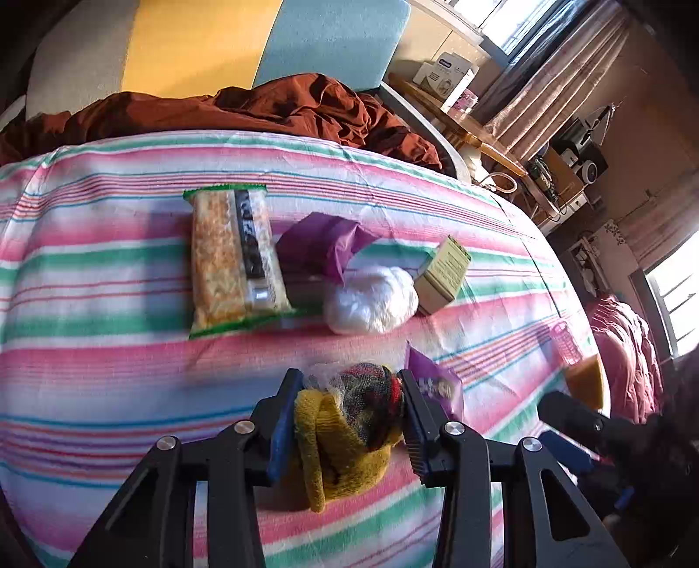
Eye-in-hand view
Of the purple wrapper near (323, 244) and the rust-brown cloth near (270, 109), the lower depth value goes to the purple wrapper.
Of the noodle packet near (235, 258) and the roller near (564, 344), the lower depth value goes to the noodle packet.
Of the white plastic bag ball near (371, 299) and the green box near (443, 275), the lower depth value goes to the white plastic bag ball.
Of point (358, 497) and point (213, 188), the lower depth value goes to point (358, 497).
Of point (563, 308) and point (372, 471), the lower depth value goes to point (372, 471).
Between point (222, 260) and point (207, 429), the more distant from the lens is point (222, 260).
